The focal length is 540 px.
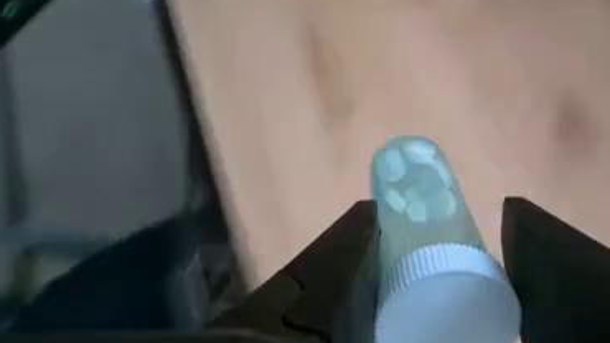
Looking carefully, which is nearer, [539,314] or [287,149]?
[539,314]

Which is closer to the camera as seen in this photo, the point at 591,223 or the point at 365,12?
the point at 591,223

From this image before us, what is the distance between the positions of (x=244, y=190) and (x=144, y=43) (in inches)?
8.20

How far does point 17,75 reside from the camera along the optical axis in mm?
2359

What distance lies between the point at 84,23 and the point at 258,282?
14.67 inches

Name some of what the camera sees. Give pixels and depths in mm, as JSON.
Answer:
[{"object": "white cap", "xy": [445, 315], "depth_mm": 87}, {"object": "teal medicine bottle", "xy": [416, 188], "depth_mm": 117}]

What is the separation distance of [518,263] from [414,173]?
3.9cm

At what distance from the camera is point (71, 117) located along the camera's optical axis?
6.776 ft

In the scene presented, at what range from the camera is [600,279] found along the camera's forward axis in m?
0.066

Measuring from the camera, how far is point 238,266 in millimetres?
418

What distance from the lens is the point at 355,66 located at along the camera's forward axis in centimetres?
39.1

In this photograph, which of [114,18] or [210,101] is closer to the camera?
[210,101]

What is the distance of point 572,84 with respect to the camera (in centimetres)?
29.7

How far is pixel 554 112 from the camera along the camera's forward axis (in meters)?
0.301

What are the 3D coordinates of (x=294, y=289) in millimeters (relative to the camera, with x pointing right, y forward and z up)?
(-1, 71, -15)

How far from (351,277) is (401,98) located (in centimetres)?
30.4

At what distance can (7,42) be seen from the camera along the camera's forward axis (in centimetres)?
69.7

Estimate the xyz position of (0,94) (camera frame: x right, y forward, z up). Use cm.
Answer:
(-122.4, 240.6, 32.2)
